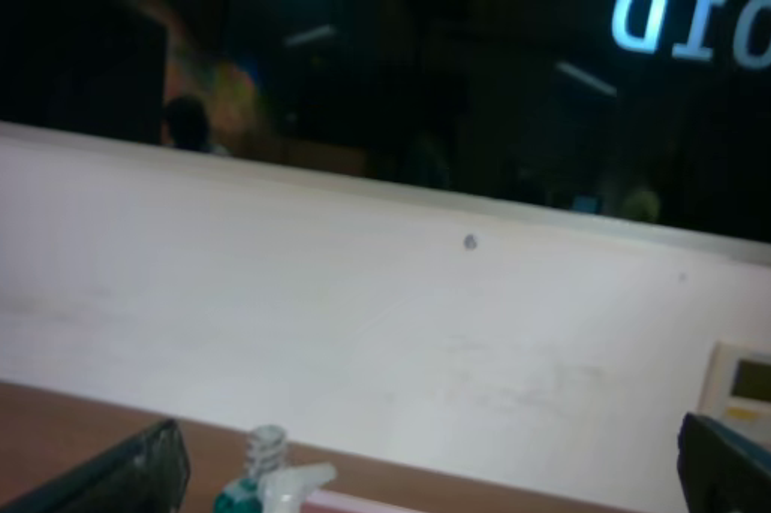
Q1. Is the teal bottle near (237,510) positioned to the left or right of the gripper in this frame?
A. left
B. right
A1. A.

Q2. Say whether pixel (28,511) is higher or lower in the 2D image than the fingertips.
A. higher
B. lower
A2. B.

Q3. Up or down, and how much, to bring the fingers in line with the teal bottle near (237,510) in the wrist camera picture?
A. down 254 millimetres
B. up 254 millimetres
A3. A.

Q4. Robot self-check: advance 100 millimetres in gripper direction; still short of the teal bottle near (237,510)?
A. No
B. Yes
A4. B.

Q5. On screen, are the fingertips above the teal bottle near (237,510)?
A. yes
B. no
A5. A.

